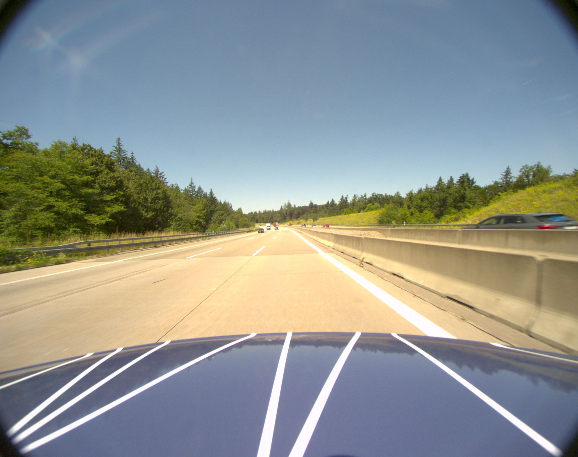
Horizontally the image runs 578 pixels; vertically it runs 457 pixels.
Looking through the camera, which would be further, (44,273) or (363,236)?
(363,236)

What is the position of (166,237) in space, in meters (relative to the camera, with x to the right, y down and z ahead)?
(-13.76, 0.76, 22.58)

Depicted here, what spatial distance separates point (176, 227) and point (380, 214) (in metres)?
63.0

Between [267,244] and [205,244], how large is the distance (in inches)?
322

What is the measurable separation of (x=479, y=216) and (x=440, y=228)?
5.97 metres

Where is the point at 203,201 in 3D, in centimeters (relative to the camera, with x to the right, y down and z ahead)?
(-2690, -912, 6289)

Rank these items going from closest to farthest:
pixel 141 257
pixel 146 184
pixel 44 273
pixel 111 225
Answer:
pixel 44 273 → pixel 141 257 → pixel 111 225 → pixel 146 184

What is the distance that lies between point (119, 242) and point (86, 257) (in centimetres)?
312

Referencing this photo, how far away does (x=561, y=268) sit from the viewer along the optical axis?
209 inches

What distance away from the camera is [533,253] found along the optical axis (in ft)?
19.7

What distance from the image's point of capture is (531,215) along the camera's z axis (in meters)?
23.8

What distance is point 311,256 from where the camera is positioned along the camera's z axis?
11.7 meters

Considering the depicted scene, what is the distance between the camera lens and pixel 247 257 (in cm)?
1182

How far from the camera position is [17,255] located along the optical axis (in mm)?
10158

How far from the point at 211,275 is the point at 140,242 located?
1722 cm

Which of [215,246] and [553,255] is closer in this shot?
[553,255]

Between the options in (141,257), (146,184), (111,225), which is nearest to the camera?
(141,257)

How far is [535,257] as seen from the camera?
5.92m

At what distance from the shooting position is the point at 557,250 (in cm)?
546

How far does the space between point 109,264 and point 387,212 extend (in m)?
64.4

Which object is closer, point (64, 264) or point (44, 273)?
point (44, 273)

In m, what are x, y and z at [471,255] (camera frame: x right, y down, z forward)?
(7.12, 0.97, 7.98)

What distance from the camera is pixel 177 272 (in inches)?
334
